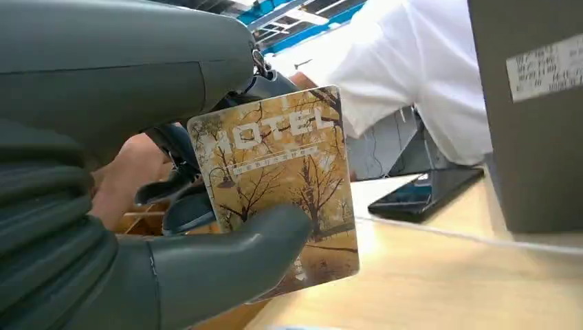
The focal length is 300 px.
Q: I want to know how far the surface at (415, 169) is from the camera.
Options: 1.29 m | 2.01 m
A: 2.01 m
